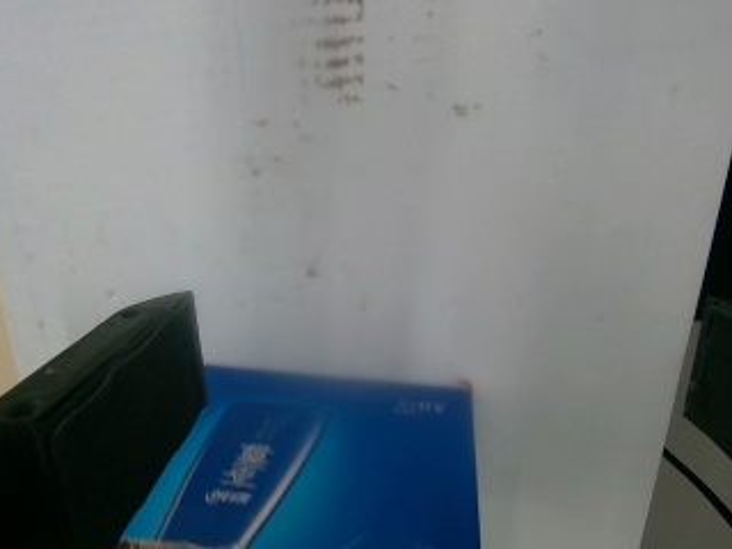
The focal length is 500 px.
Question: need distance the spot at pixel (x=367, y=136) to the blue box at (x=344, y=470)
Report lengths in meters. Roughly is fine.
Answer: 0.20

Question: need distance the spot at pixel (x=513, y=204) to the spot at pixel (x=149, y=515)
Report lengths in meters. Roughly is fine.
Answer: 0.26

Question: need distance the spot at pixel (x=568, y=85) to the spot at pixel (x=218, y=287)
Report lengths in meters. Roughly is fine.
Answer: 0.26

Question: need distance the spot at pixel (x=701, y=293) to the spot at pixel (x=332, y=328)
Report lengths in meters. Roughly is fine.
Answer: 0.26

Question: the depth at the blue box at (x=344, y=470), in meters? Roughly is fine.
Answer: 0.27

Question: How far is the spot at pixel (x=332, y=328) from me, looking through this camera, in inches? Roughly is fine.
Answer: 14

